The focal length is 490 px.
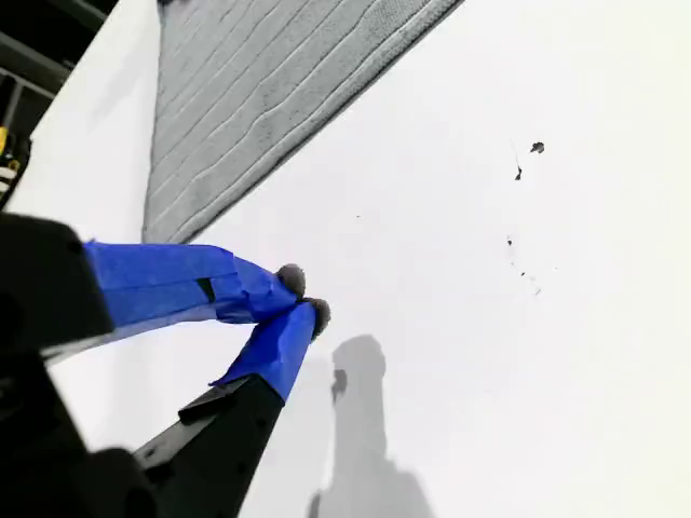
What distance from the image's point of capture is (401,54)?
0.19 metres

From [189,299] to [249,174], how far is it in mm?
158

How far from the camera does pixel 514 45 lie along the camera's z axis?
0.15 metres

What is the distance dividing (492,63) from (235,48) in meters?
0.21

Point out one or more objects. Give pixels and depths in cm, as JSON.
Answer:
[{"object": "towel", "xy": [260, 87], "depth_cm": 26.7}]

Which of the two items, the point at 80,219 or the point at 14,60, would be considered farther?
the point at 14,60

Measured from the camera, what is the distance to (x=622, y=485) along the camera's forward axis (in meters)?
0.10

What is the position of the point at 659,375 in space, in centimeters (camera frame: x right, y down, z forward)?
(6.4, 2.4, 10.0)

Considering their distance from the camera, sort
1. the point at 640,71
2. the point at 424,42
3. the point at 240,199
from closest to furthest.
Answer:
the point at 640,71 < the point at 424,42 < the point at 240,199

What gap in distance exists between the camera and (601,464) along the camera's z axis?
0.337 ft

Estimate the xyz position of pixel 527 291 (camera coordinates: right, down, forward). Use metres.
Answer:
(0.045, 0.008, 0.124)

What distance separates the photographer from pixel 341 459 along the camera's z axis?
0.15m

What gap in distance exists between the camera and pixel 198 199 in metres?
0.27

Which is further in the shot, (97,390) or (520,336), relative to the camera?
(97,390)

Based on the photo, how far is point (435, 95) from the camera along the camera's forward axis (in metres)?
0.17

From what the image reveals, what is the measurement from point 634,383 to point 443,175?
7.9 centimetres

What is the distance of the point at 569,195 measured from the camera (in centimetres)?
12.4

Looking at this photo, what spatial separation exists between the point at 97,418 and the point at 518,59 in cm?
26.4
